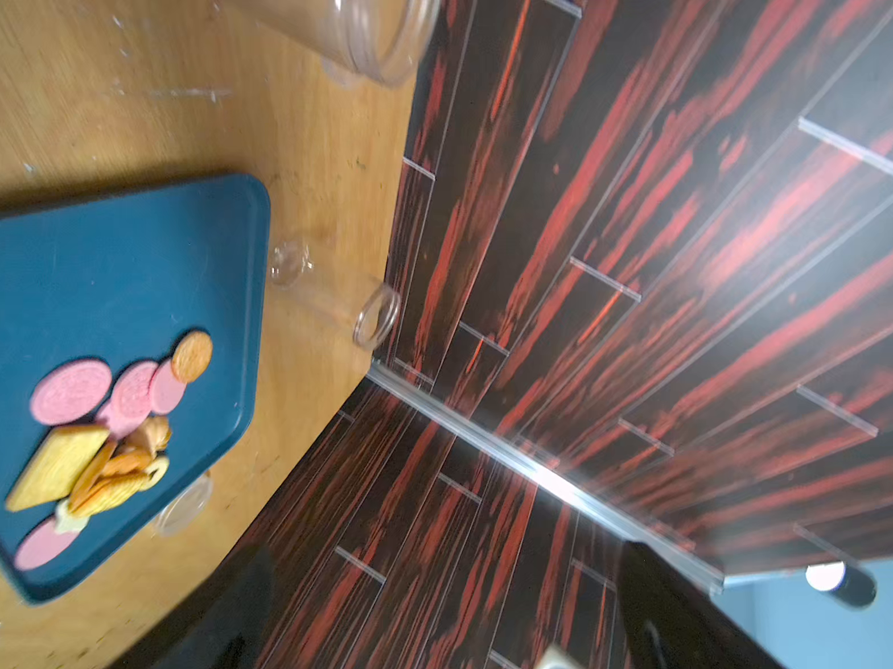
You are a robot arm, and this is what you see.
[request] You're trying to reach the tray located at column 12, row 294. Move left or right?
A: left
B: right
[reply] A
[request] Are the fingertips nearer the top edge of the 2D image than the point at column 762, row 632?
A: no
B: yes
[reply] B
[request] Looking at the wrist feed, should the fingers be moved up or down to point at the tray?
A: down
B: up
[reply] B
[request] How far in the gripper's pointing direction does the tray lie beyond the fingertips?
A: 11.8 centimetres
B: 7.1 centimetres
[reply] A
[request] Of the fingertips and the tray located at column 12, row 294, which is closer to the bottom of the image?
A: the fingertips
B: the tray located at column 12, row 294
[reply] A
